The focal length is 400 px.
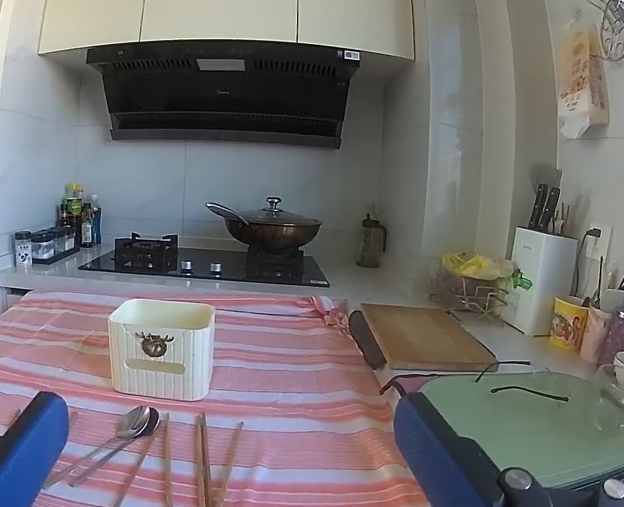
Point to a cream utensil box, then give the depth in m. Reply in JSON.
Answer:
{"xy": [162, 358], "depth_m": 0.559}

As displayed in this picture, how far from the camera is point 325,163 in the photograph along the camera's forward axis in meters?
1.577

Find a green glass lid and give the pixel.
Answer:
(535, 411)

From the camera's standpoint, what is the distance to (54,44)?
1.009 metres

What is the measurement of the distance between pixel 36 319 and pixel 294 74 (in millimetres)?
1105

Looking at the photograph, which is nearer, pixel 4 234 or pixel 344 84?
pixel 4 234

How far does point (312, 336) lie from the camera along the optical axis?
906 mm

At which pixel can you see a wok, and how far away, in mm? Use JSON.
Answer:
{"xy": [269, 226], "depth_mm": 1179}

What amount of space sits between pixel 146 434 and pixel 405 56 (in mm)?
1255

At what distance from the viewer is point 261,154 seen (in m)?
1.543

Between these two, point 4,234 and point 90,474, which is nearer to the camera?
point 90,474

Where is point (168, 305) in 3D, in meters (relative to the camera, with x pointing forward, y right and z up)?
(0.676, -0.255, -0.093)

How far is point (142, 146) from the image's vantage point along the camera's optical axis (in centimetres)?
147.2

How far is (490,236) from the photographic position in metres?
1.089

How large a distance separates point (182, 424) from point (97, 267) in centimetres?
77.8

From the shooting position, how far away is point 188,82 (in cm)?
127.2

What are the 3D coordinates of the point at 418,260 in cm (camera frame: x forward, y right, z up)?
(117.1, 32.0, -1.9)

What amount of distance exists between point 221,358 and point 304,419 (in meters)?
0.246

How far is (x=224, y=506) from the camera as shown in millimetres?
373

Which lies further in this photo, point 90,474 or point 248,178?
point 248,178
